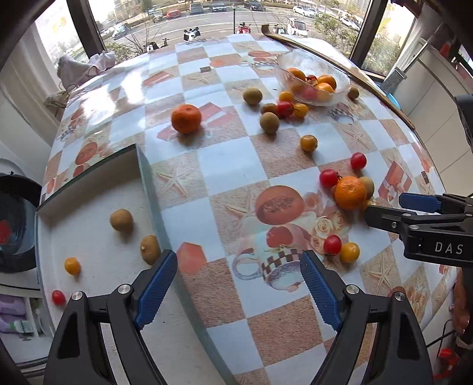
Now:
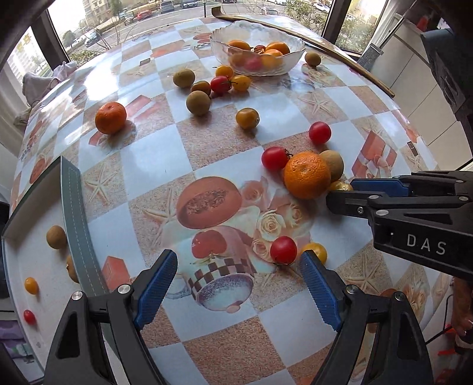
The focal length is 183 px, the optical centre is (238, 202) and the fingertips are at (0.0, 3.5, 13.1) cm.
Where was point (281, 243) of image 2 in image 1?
[332, 240]
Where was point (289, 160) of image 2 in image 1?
[339, 180]
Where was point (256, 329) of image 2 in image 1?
[307, 306]
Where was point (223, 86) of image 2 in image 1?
[287, 111]
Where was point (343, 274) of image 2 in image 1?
[368, 268]
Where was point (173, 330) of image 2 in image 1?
[241, 308]
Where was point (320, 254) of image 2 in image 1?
[355, 251]
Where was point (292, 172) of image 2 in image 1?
[342, 189]
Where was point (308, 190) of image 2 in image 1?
[351, 204]
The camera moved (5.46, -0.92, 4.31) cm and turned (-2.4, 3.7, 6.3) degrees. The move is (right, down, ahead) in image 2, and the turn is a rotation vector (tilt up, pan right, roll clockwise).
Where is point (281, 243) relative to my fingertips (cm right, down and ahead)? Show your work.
Same point in image 1: (332, 240)
Lens distortion: too large to triangulate
Estimated depth ≈ 12.1 cm
Right of the camera ≈ 3.0 cm
Down from the camera ≈ 2.8 cm
From the fingertips = (right, down, depth) − fingertips = (3.0, 2.8, 12.1) − (0.0, 3.5, 13.1) = (3.0, -0.7, -1.0) cm
Between the fingers? maybe
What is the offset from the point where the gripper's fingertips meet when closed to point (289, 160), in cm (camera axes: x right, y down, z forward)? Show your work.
Same point in image 1: (339, 180)
Lens distortion: too large to triangulate
Estimated depth ≈ 13.6 cm
Right of the camera ≈ 4.0 cm
Down from the camera ≈ -3.3 cm
From the fingertips = (right, down, depth) − fingertips = (4.0, -3.3, 13.6) − (0.0, 3.5, 13.1) = (4.0, -6.8, 0.5) cm
Between the fingers? no
